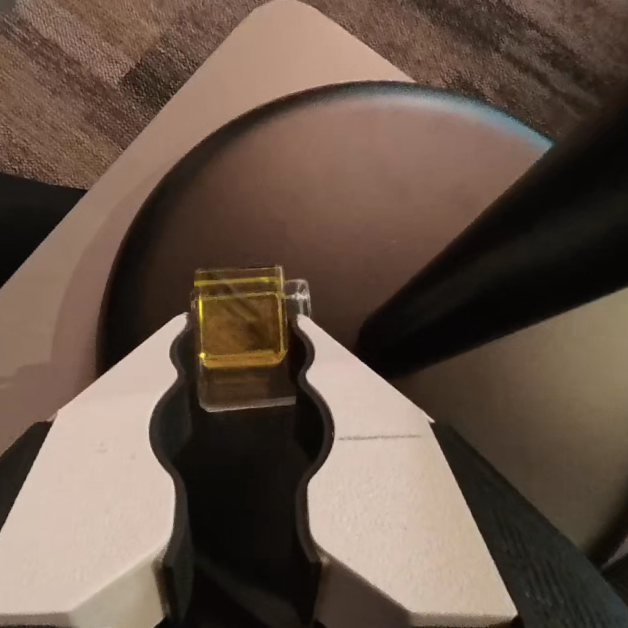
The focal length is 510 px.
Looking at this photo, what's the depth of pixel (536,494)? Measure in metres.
0.203 metres.
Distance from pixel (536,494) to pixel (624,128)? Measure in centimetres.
16.3 centimetres.
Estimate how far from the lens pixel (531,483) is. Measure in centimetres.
20.4 centimetres.
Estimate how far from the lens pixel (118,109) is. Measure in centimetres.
99.2 centimetres.
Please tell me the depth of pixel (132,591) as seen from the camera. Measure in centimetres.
6.1 centimetres.
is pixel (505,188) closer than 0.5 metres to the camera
Yes.
